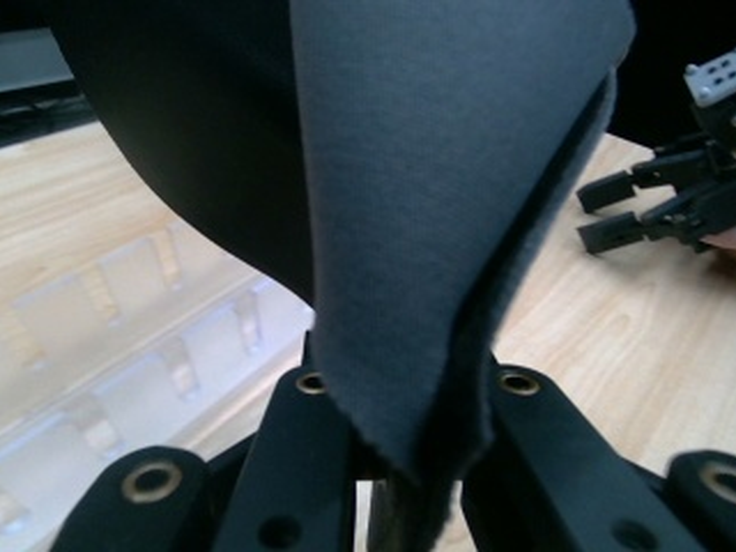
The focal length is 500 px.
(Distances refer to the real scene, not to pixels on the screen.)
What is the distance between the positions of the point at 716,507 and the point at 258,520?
50 millimetres

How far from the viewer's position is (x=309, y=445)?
0.212 feet

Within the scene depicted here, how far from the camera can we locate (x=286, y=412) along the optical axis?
2.82 inches

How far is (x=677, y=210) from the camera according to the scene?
1.164ft

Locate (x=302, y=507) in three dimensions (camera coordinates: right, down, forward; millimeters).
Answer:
(-7, 25, 54)

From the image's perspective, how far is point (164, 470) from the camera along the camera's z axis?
2.37 inches

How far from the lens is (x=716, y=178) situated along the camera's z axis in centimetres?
34.6

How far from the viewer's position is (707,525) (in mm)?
56

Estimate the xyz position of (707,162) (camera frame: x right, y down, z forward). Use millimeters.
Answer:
(230, -77, 351)

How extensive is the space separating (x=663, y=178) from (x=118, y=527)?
42.1cm

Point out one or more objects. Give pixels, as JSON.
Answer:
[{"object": "cloth", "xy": [426, 196]}, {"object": "clear plastic tray", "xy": [47, 380]}]

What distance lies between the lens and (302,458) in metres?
0.062

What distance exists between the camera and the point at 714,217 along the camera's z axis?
13.53 inches
